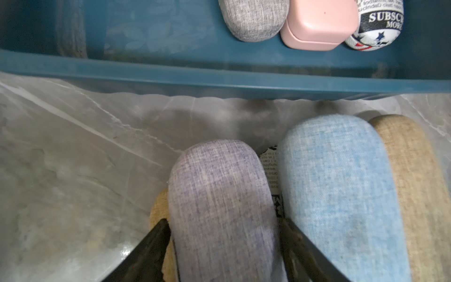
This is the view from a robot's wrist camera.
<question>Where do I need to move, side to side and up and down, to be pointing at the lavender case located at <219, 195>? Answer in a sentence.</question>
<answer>Centering the claw on the lavender case located at <219, 195> means moving it 2 mm to the left and 29 mm up.</answer>
